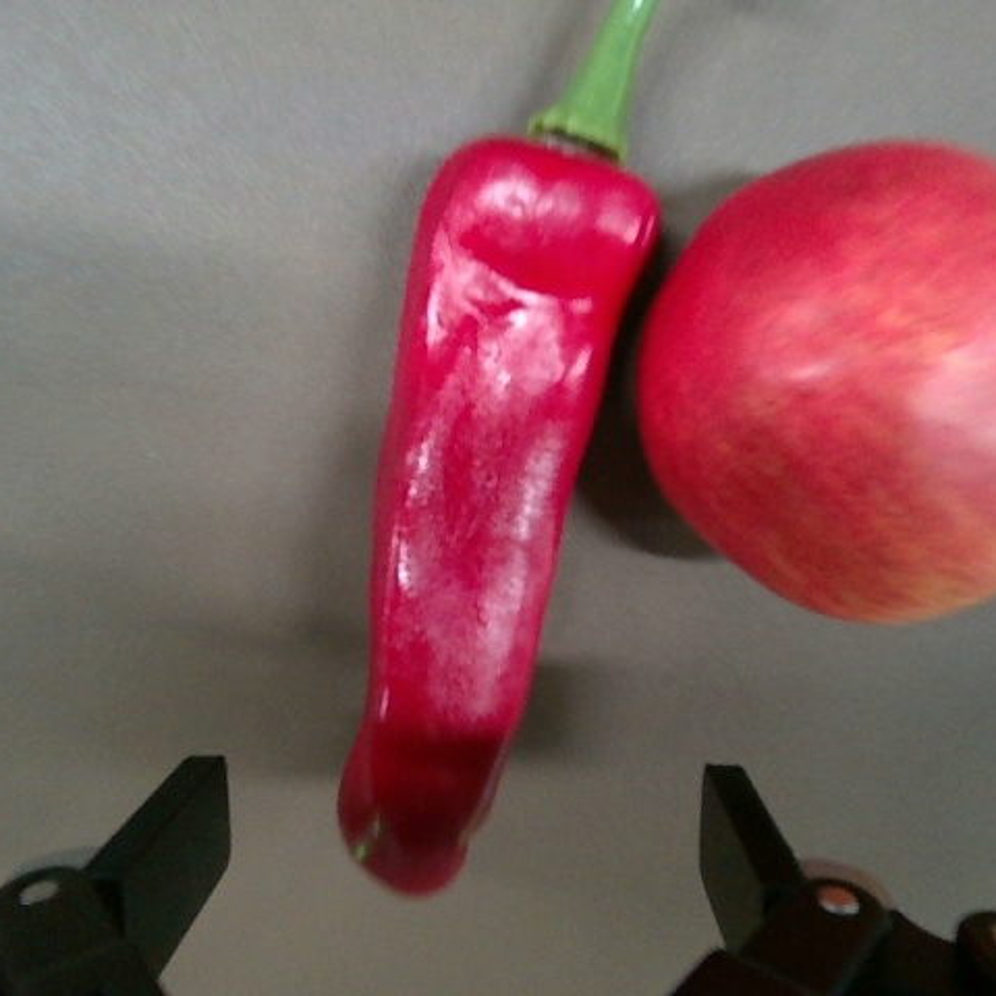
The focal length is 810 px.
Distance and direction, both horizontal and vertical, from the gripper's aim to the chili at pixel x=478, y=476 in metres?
right by 0.004 metres; up by 0.070 metres
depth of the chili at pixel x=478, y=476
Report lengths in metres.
0.132 metres
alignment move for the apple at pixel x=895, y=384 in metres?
right by 0.060 metres; up by 0.083 metres
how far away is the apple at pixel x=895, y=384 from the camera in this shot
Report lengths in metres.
0.105 metres
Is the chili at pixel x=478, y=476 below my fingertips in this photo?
no
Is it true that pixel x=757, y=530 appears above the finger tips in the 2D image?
yes
